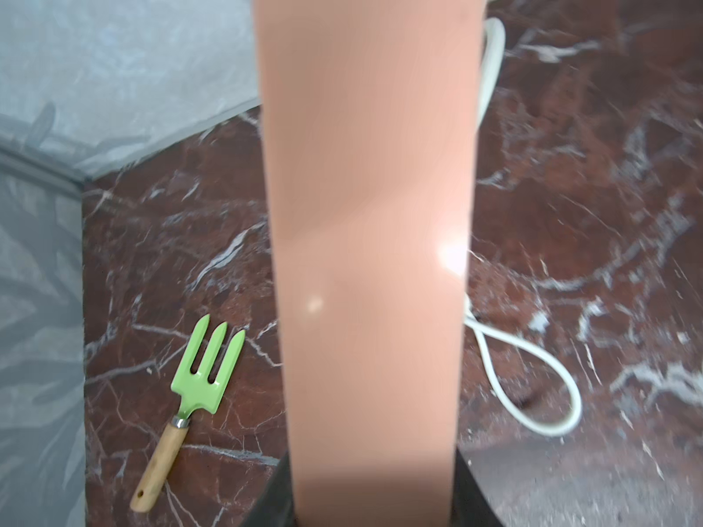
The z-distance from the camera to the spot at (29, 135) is 17 in.
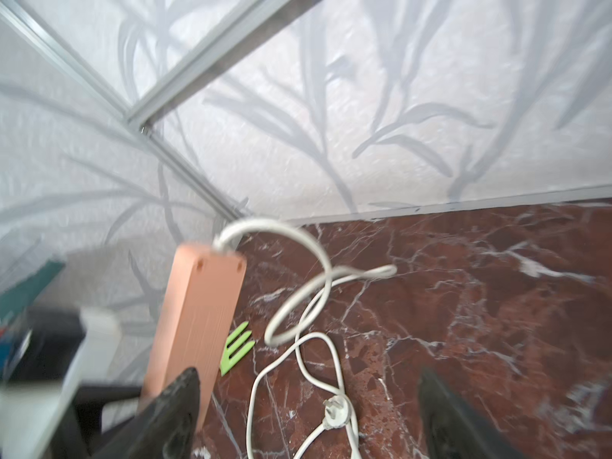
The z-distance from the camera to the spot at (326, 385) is 16 in.
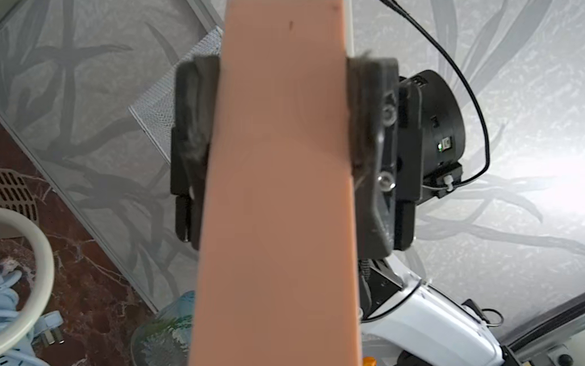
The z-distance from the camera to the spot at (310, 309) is 3 in.
